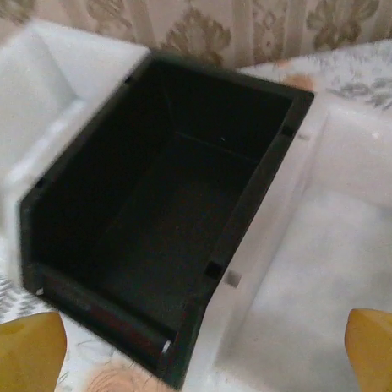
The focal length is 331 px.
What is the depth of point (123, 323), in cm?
17.7
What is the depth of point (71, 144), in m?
0.200
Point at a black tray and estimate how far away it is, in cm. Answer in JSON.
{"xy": [167, 212], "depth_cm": 25.4}
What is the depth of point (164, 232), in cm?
24.7
